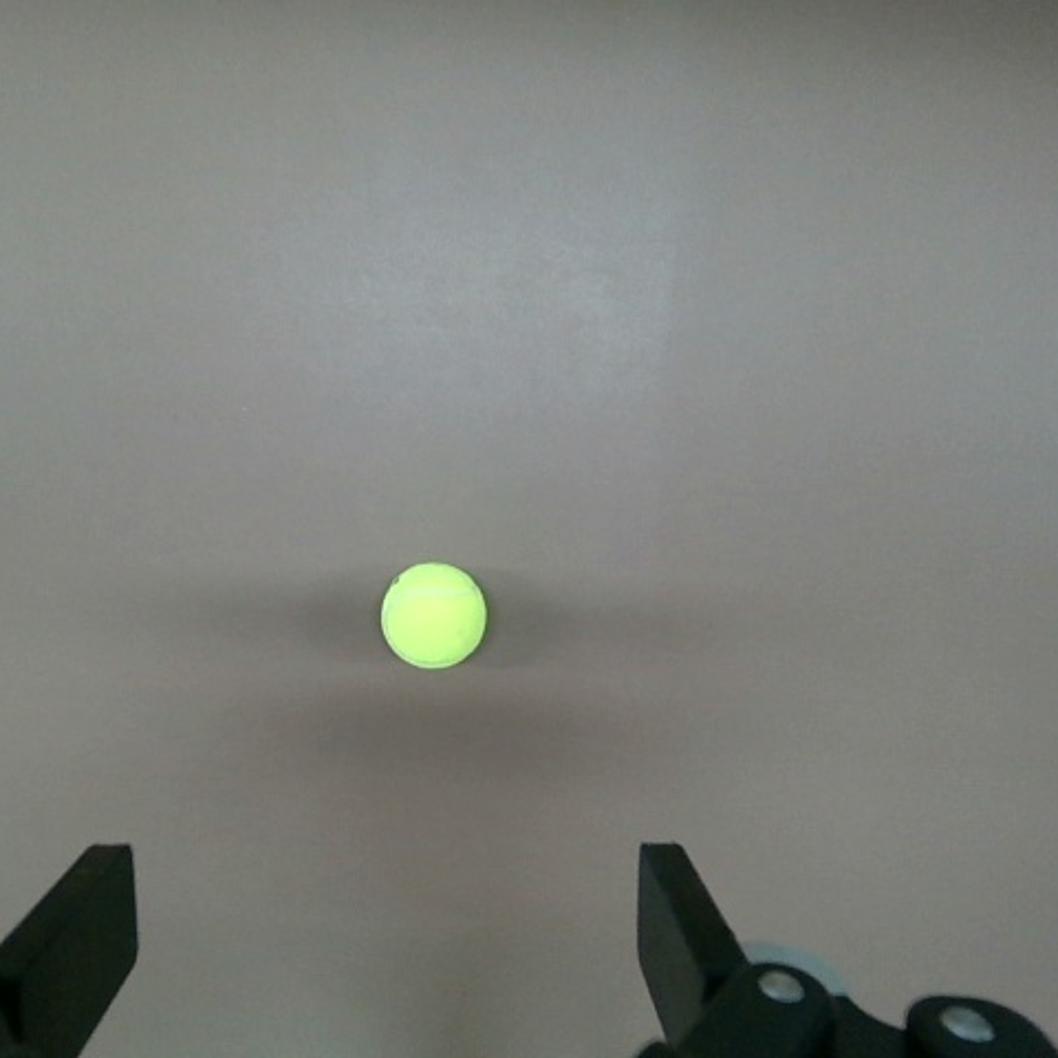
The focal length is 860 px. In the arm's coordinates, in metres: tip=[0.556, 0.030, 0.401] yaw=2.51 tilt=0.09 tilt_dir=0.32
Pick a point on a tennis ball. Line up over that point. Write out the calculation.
Tennis ball: at (433, 605)
Where the gripper would land: (459, 535)
Gap right in the picture ≈ -0.011 m
Gap up in the picture ≈ -0.018 m
Picture right, in the arm's axes = (cos(yaw), sin(yaw)) = (cos(2.51), sin(2.51)) = (-0.807, 0.590)
Picture up, in the arm's axes = (-sin(yaw), cos(yaw)) = (-0.590, -0.807)
Move = gap right × picture right + gap up × picture up = -0.011 × (-0.807, 0.590) + (-0.018) × (-0.590, -0.807) = (0.019, 0.008) m
Target = tip + move = (0.556, 0.030) + (0.019, 0.008) = (0.575, 0.038) m
Distance to move = √(0.019² + 0.008²) = 0.021 m
Lined up to begin with (within 0.02 m)? 0.021 ≥ 0.02, so no
